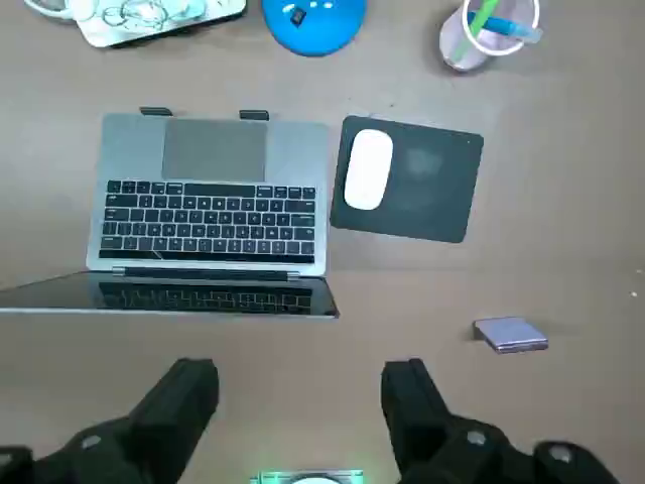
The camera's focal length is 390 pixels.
[INFO] point (224,127) distance from viewpoint: 0.54 metres.
[INFO] point (368,175) camera distance: 0.56 metres.
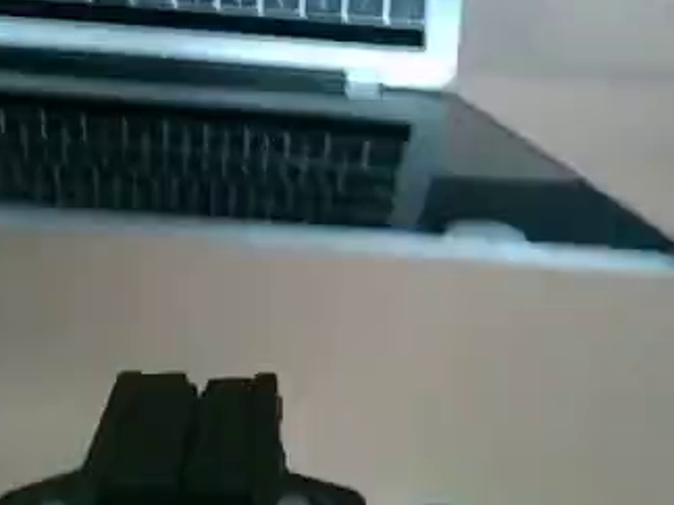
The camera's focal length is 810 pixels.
[INFO] point (627,410) distance from viewpoint: 0.59 metres.
[INFO] point (17,1) camera distance: 0.35 metres.
